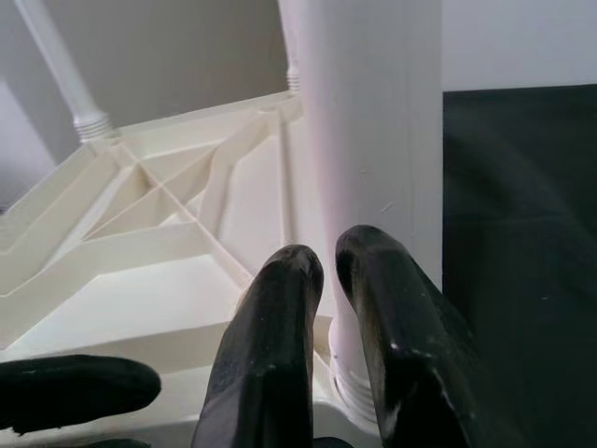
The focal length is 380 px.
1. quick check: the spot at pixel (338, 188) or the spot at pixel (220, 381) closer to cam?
spot at pixel (220, 381)
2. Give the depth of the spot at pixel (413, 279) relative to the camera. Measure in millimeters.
71
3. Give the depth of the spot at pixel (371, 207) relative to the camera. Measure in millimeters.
106
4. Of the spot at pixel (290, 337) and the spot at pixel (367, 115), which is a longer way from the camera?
spot at pixel (367, 115)
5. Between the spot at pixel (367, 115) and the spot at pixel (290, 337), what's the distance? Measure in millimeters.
58
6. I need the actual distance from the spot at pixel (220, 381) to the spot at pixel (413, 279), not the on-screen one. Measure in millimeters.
39
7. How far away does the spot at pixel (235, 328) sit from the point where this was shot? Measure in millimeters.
67
